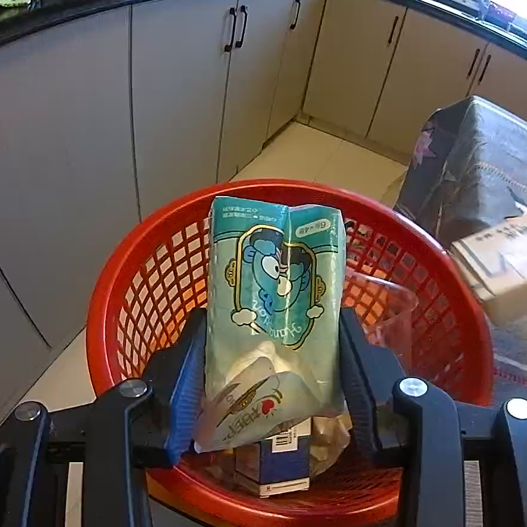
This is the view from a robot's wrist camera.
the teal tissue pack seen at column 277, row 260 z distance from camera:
11.9 cm
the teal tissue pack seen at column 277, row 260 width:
3.9 cm
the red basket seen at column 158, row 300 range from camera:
21.5 cm
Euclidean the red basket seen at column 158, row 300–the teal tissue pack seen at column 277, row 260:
12.5 cm
